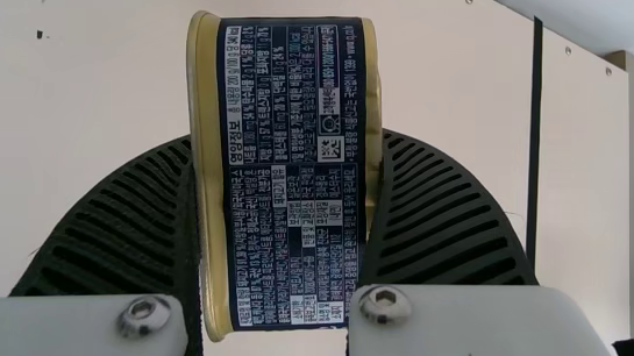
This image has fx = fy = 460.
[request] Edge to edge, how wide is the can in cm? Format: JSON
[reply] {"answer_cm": 4.6}
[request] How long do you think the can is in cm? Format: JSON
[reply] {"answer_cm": 8.1}
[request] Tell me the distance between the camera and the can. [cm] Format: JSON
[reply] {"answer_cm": 11.4}
